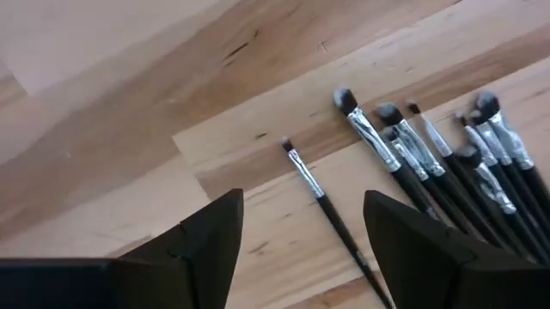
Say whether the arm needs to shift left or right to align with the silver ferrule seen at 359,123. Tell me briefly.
Right for the silver ferrule seen at 359,123.
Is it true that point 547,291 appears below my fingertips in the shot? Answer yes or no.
Yes.
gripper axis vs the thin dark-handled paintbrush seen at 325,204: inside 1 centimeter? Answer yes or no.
No
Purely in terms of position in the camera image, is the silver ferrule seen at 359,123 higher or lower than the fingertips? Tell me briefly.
The silver ferrule seen at 359,123 is higher in the camera image.
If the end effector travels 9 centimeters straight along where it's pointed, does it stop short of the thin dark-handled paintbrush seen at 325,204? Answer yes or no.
No
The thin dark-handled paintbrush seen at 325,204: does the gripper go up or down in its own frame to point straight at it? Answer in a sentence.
Move down.
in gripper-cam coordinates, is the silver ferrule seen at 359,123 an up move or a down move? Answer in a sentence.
Nudge it up.
